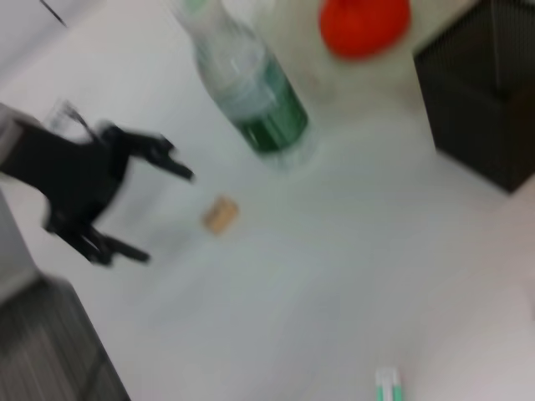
Find the true width of the tan eraser. Answer: Probably around 2.1 cm.
What's the end-to-end length of the tan eraser? Answer: About 3.3 cm, I think.
Estimate the camera's range to the bottle near (244,78). Answer: Roughly 36.4 cm.
